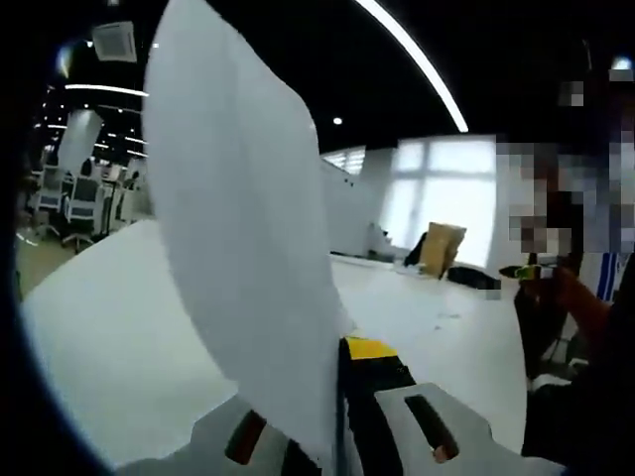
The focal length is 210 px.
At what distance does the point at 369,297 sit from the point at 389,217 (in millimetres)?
2656

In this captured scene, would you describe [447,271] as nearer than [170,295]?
No

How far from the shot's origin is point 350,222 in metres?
1.607

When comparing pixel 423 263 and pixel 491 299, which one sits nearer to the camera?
pixel 491 299

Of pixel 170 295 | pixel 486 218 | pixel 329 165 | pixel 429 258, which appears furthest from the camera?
pixel 486 218

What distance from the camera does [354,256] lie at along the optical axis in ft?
5.613

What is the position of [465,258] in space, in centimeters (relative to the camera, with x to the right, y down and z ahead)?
(155.6, 23.5, 215.4)

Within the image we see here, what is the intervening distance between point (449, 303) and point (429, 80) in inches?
78.92

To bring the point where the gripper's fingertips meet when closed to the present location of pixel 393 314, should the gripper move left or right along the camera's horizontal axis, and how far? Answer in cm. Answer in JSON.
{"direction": "right", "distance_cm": 12.5}

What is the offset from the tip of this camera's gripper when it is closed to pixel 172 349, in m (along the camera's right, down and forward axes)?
(-0.146, 0.050, 0.001)

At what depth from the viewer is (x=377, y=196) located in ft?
10.728

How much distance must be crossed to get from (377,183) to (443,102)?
1.783 meters

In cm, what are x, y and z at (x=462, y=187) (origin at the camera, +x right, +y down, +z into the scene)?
(164.8, -65.9, 230.1)

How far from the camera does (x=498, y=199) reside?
1.923 m

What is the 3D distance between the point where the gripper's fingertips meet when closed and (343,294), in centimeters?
38.9

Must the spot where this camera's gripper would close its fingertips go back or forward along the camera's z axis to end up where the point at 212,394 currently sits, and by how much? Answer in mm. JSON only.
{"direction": "back", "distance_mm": 22}

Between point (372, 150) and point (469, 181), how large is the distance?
1.892 m

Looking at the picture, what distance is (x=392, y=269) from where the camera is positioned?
1362mm

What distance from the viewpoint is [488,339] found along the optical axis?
0.314 metres

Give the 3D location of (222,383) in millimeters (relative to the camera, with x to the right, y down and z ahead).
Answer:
(-90, 116, 119)

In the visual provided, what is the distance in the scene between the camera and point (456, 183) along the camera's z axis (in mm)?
2370

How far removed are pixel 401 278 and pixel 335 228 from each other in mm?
654

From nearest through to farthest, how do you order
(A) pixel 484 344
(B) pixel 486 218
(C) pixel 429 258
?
1. (A) pixel 484 344
2. (C) pixel 429 258
3. (B) pixel 486 218

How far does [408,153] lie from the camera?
2.989 m

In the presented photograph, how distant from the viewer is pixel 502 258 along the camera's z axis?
70.99 inches

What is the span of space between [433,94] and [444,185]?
1.311 m
